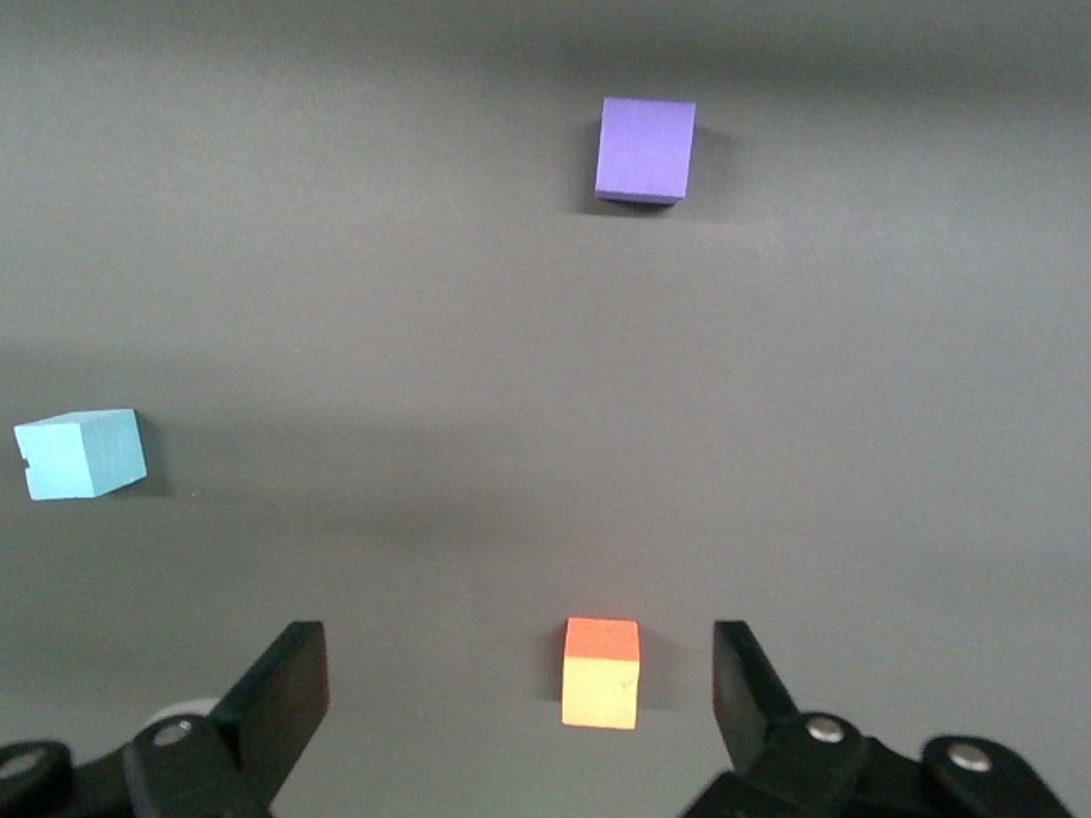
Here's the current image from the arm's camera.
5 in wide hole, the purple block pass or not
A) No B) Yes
B
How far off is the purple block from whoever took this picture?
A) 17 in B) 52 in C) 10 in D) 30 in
A
